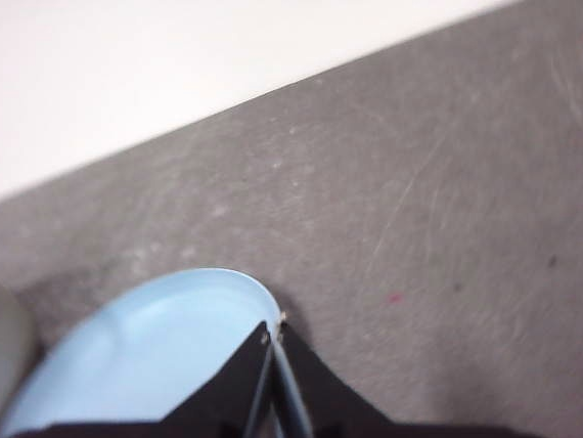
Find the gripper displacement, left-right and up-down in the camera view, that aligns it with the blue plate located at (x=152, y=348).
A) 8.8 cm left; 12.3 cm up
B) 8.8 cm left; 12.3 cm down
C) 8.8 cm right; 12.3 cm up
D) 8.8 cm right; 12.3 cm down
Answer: B
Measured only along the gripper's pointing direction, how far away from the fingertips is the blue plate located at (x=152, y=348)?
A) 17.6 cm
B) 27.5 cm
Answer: A
